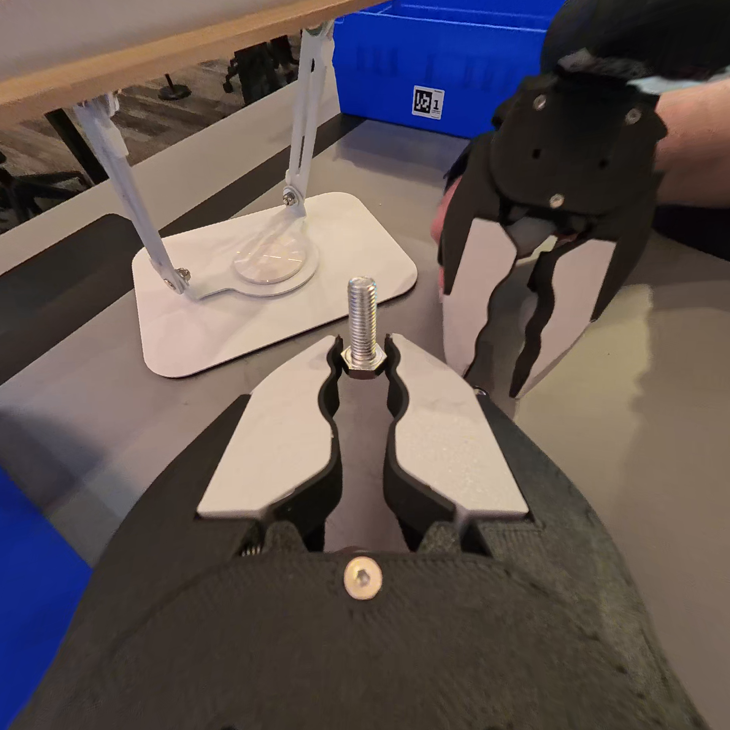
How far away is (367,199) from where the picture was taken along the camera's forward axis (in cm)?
33.4

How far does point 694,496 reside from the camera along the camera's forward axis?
0.172 meters

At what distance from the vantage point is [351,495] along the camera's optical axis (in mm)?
175

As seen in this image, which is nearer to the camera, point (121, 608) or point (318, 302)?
point (121, 608)

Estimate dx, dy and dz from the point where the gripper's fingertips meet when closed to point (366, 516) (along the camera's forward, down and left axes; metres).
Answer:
(0.027, 0.095, -0.001)

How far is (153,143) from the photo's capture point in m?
1.986

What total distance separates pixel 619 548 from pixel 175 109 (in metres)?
3.304

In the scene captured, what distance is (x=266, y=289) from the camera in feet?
0.825

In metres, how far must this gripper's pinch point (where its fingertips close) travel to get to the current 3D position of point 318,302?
0.120

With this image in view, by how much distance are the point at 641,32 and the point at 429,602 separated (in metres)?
0.144

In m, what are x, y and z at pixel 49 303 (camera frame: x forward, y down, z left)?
(0.259, -0.052, 0.266)

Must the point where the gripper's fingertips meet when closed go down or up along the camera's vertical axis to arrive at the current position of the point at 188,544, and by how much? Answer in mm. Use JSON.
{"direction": "down", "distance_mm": 44}

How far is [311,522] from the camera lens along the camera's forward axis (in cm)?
7.3

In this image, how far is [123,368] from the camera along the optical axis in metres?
0.223

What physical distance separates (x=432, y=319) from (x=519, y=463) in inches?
7.17

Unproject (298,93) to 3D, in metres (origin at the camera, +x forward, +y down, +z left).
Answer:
(0.222, -0.197, 0.048)

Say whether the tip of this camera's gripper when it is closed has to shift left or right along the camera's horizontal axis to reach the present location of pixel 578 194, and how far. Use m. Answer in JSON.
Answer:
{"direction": "right", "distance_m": 0.102}

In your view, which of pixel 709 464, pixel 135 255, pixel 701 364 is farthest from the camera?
pixel 135 255

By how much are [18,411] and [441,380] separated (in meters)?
0.279

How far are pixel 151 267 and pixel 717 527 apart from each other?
17.06 inches

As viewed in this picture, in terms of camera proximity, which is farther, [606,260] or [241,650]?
[606,260]

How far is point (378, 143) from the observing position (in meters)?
0.402

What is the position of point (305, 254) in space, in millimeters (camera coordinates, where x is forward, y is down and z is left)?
(273, -99, 53)

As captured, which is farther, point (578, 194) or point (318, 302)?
point (318, 302)

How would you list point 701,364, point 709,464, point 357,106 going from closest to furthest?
point 709,464
point 701,364
point 357,106

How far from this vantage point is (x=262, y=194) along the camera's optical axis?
1.120 ft
